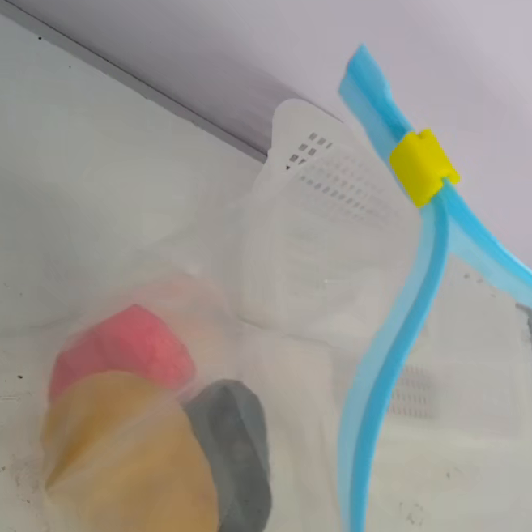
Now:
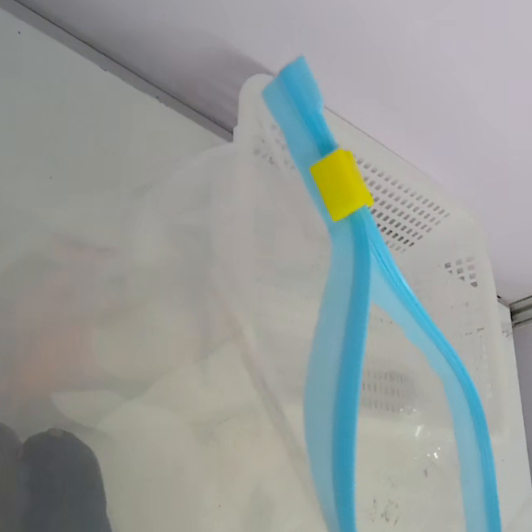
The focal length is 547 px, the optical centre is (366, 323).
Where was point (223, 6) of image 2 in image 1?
[257, 35]
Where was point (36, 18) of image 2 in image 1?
[84, 51]
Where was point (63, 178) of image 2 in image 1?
[111, 200]
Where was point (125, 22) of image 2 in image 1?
[165, 52]
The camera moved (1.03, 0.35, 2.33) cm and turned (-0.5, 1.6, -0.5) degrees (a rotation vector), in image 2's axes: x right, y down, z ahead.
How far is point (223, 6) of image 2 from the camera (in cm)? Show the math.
In image 1: (257, 35)
Lens distortion: small, but non-square pixels can throw off triangulation
Depth by eye ≈ 44.3 cm
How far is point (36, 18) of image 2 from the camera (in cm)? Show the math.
In image 1: (84, 51)
Lens distortion: small, but non-square pixels can throw off triangulation
Depth by eye ≈ 42.9 cm
